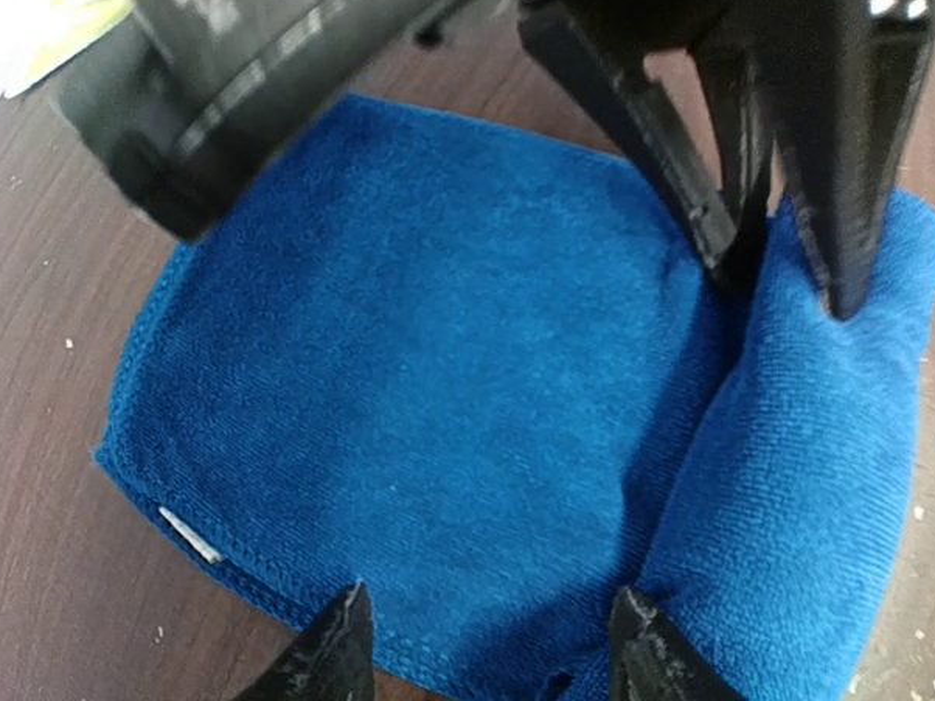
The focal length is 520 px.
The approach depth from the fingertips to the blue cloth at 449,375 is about 5 centimeters.
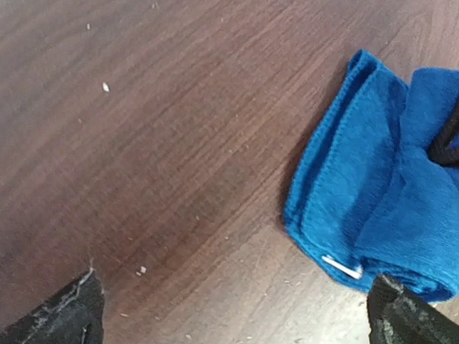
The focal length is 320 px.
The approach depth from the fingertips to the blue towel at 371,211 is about 8 centimeters.
